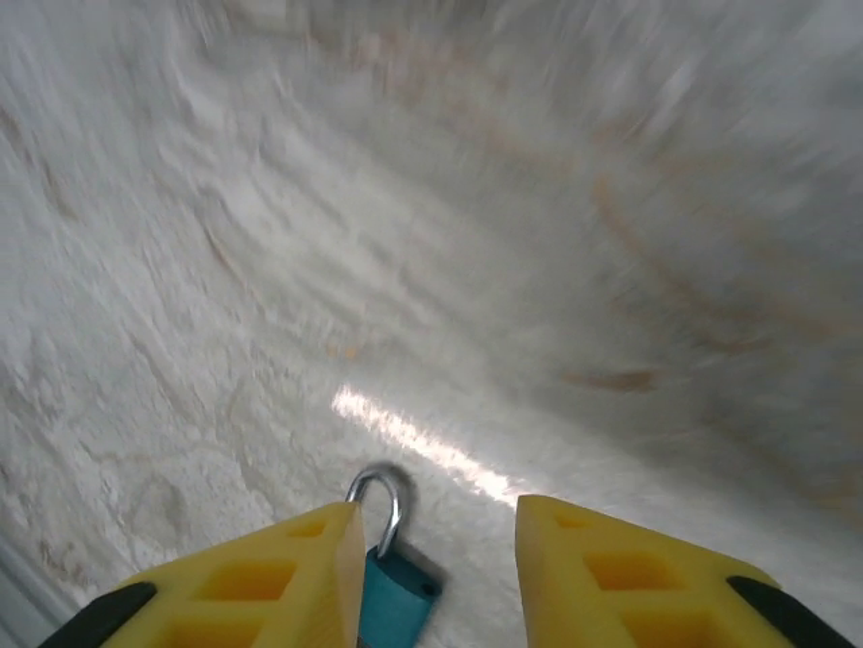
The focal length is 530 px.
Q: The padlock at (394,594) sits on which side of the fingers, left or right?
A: left
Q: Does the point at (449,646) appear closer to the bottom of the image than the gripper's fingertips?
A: yes
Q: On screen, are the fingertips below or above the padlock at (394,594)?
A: above
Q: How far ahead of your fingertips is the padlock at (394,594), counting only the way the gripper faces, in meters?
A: 0.034 meters
